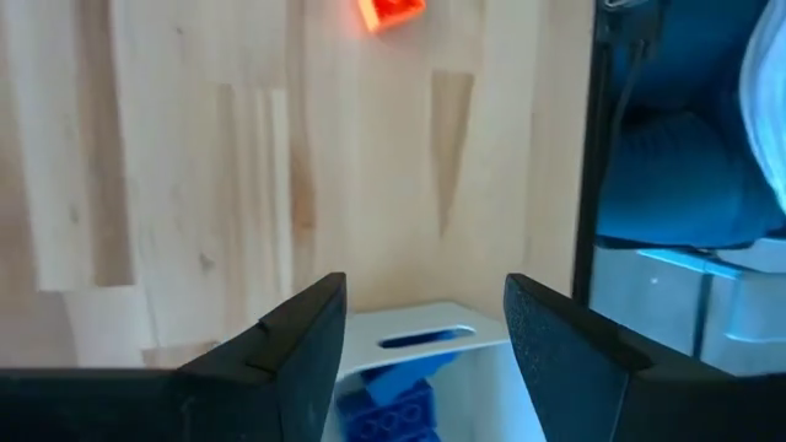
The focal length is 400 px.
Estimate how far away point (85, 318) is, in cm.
22.9
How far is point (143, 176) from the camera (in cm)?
22.5
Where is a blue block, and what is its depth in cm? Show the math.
Position in the image: (372, 424)
Edge pixels: (342, 422), (433, 407)
Span in the image = √((433 − 342)² + (422 − 407)²) = 92 px
True span ≈ 6.3 cm
Depth = focal length × true span / span in the image = 400 × 6.3 / 92 = 27.4 cm
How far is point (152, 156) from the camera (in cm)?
22.5
